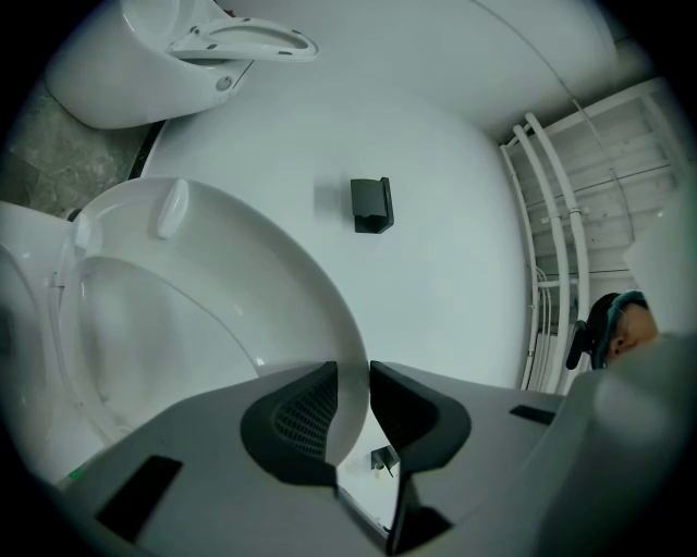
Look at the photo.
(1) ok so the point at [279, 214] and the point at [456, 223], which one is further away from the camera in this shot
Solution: the point at [456, 223]
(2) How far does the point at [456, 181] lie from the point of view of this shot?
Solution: 0.745 m
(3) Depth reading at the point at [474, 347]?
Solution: 0.697 m
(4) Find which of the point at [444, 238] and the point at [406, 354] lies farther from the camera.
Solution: the point at [444, 238]
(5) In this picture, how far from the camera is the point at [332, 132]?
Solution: 0.550 m
